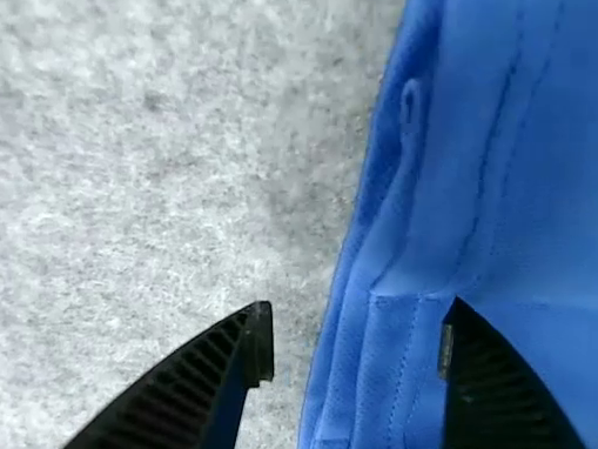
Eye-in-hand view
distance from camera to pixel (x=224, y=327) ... 4.8 inches
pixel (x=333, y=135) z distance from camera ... 4.2 inches
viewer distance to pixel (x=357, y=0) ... 3.7 inches
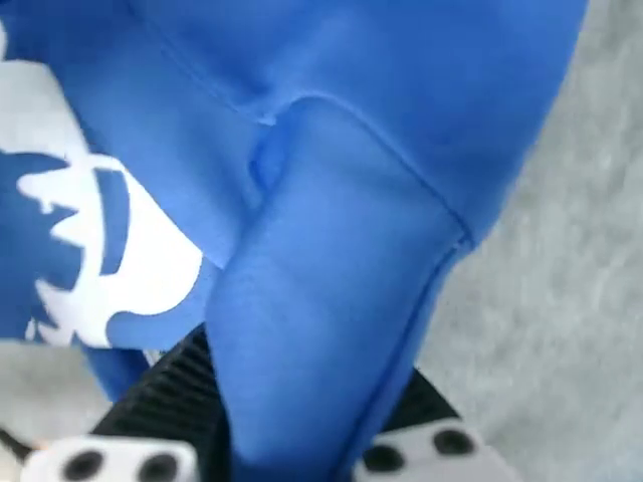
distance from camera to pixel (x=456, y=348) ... 8.2 inches
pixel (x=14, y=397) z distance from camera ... 9.4 inches
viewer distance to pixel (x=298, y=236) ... 3.3 inches
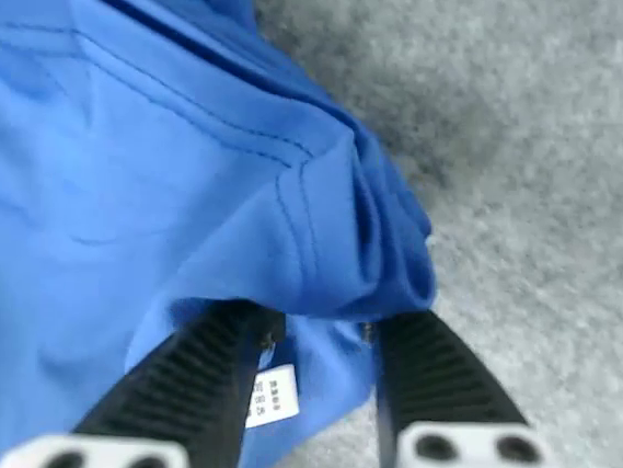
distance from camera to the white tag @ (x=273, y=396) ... 6.1 inches
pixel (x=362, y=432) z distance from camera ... 6.6 inches
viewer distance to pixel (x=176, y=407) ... 3.5 inches
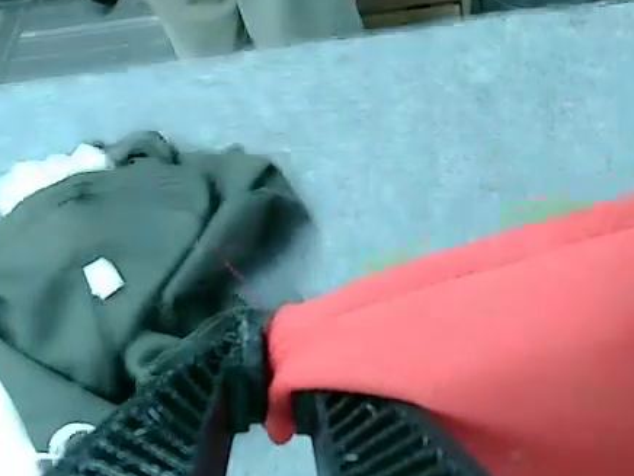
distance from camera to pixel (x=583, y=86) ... 16.1 inches
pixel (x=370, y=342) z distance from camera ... 4.7 inches
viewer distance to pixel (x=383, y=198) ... 15.8 inches
